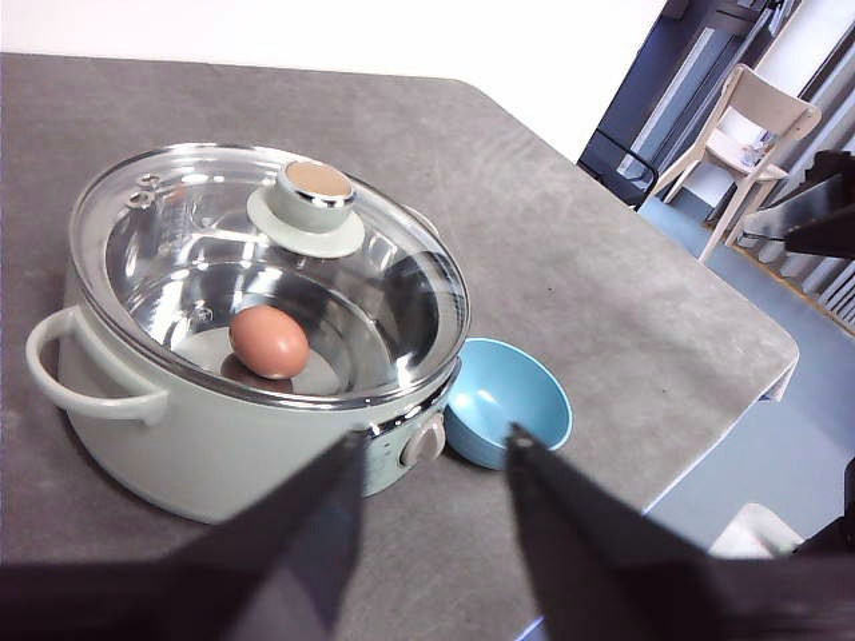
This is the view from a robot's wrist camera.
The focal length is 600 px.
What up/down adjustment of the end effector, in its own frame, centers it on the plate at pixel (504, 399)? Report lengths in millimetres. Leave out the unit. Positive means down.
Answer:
+177
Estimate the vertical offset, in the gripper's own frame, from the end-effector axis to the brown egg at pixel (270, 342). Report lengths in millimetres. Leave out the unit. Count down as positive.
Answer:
+77
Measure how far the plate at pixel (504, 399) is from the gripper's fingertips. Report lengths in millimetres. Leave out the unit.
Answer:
401
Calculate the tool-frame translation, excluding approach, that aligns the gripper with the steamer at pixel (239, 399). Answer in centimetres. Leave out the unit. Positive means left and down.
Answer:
[+9.3, +6.3]
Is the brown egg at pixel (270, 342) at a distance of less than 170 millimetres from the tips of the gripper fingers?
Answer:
no
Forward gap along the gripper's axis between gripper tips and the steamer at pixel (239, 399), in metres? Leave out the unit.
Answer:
0.140
